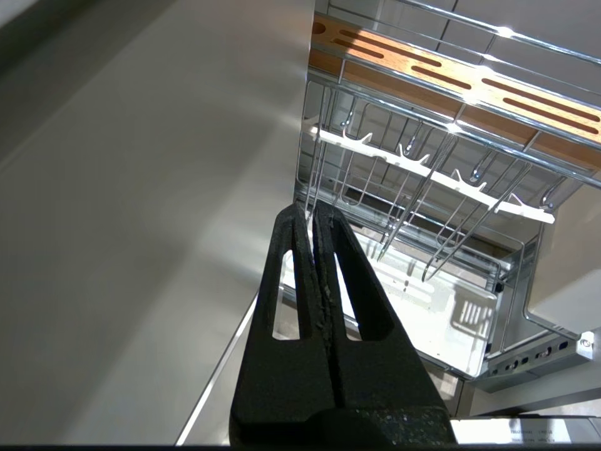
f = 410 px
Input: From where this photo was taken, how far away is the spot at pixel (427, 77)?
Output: ~41.4 cm.
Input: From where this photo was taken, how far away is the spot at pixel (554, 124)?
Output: ~39.1 cm.
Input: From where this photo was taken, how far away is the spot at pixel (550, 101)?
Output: ~40.6 cm.
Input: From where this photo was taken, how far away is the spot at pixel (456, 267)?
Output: ~79.0 cm.
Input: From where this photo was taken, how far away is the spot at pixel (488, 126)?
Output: ~41.7 cm.
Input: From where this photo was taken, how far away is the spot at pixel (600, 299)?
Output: ~40.4 cm.
